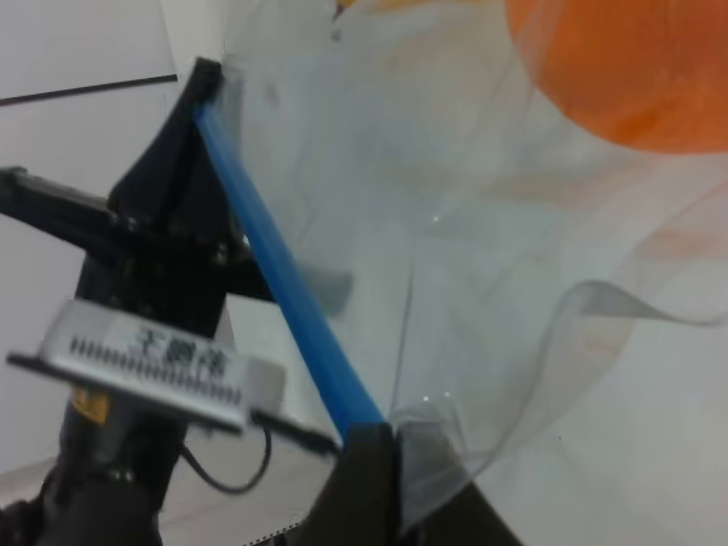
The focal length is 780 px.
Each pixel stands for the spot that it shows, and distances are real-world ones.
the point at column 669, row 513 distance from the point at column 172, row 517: 130.6 centimeters
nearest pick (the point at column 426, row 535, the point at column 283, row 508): the point at column 426, row 535
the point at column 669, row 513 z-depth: 32.0 centimeters
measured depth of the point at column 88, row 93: 80.9 centimeters
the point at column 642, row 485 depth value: 32.9 centimeters
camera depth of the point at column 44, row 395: 87.6 centimeters
